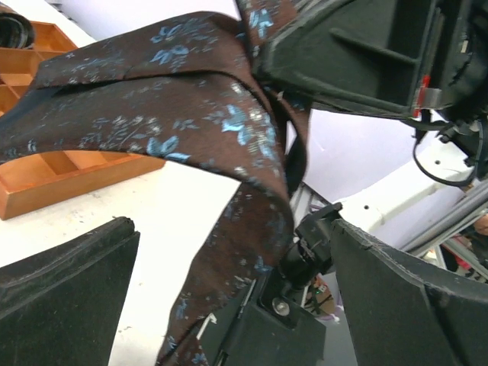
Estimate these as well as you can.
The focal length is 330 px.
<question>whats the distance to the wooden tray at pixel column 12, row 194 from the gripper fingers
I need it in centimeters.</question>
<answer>31.0</answer>
